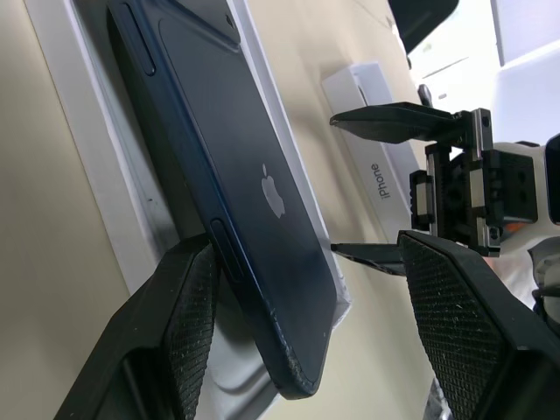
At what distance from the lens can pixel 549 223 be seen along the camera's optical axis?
167 millimetres

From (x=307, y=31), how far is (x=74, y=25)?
0.229 m

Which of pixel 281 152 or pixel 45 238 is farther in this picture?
pixel 281 152

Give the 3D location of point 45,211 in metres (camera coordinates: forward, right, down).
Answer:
(0.092, -0.064, 0.000)

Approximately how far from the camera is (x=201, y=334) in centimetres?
7.9

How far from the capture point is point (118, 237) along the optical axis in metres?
0.100

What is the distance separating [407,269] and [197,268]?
60mm

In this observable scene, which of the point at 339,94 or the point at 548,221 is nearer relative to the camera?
the point at 548,221

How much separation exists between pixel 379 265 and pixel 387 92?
229mm

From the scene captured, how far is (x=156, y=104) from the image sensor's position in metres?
0.092

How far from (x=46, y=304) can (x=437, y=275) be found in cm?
9.7

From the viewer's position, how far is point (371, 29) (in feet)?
1.554

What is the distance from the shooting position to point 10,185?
87 mm

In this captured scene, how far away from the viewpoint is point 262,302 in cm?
9.1

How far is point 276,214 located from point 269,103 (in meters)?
0.090

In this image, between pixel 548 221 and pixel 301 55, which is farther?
pixel 301 55

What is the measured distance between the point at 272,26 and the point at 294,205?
149 millimetres

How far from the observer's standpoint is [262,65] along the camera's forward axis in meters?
0.188

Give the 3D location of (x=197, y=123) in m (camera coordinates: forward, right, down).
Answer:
(0.091, -0.022, -0.023)

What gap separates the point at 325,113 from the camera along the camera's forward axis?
0.269 m

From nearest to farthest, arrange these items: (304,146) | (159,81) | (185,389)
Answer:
(185,389)
(159,81)
(304,146)

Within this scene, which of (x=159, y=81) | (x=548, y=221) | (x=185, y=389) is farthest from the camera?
(x=548, y=221)

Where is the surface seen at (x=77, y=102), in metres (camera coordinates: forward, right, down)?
(0.099, -0.060, -0.032)
